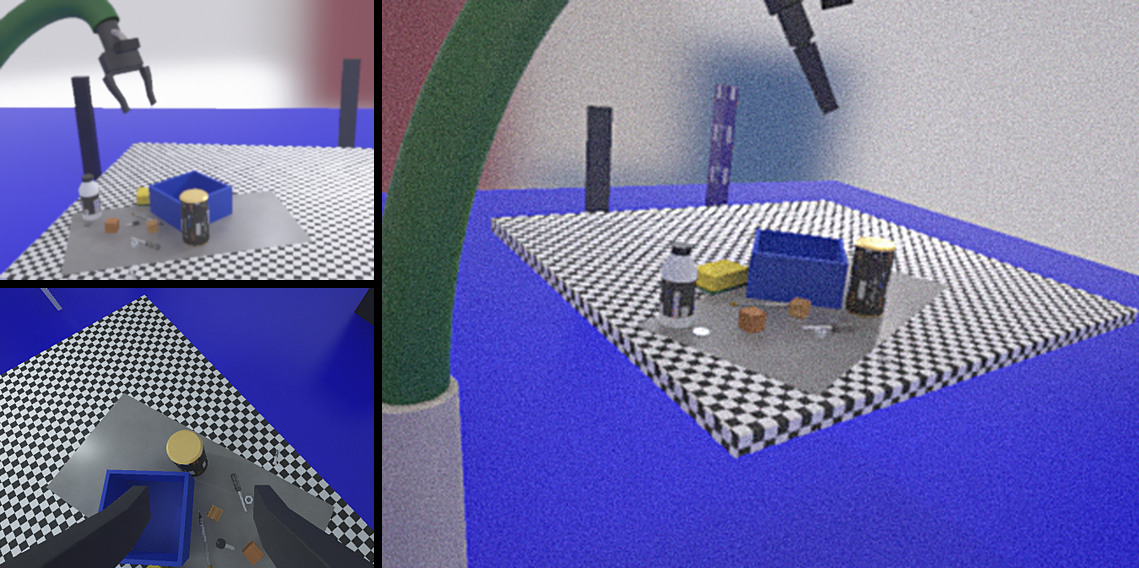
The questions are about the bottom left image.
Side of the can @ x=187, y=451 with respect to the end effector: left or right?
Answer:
I'd say left.
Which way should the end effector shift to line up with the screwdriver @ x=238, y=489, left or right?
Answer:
That's right.
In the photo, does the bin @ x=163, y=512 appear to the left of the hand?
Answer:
Yes.
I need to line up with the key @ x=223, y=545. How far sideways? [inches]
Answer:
Roughly 1 inch to the right for the key @ x=223, y=545.
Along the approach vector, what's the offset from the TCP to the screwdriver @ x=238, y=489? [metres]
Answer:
0.29 metres ahead.
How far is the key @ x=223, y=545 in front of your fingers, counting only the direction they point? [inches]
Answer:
10 inches more.
